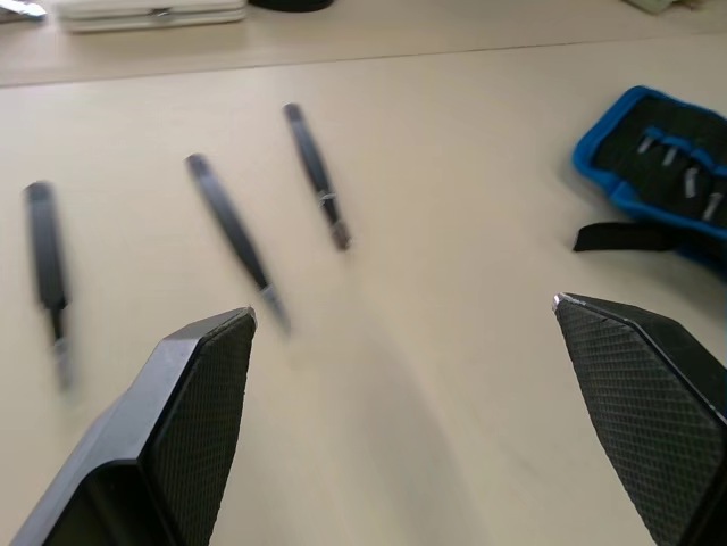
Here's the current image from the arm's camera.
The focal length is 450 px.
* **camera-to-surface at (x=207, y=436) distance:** 0.072m.
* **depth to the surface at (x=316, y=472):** 0.143m.
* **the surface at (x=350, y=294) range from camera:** 0.190m.
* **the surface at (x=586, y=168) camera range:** 0.251m.
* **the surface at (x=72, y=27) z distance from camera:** 0.276m.
